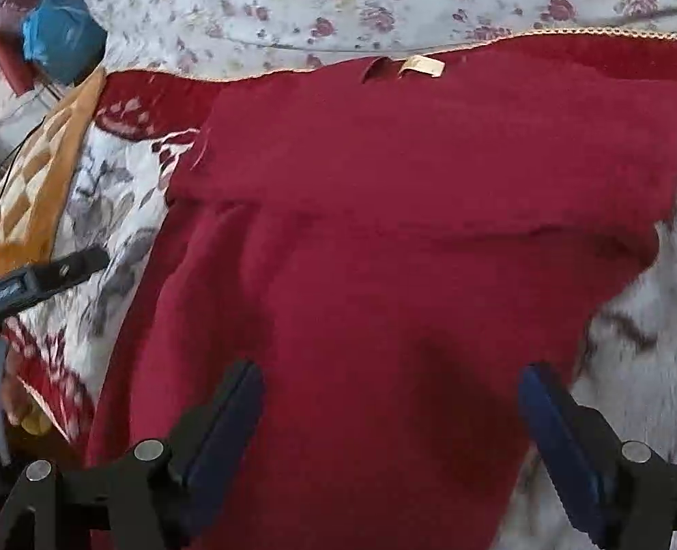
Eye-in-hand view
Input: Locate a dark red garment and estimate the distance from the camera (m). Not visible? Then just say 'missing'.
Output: x=412, y=207, 0.218 metres
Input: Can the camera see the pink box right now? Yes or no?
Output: No.
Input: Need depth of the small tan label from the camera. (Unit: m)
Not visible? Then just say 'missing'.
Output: Around 0.331 metres.
